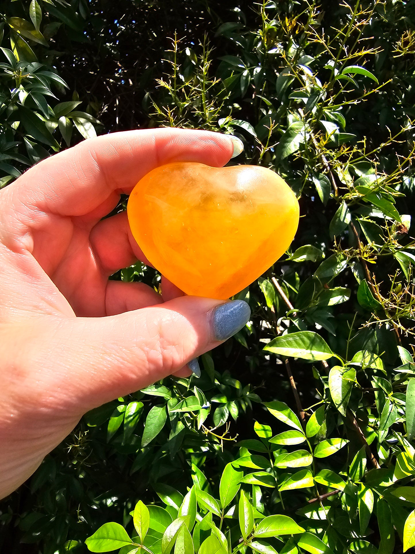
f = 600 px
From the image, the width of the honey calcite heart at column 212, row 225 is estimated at 6 centimetres.
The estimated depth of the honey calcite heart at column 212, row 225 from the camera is 22 centimetres.
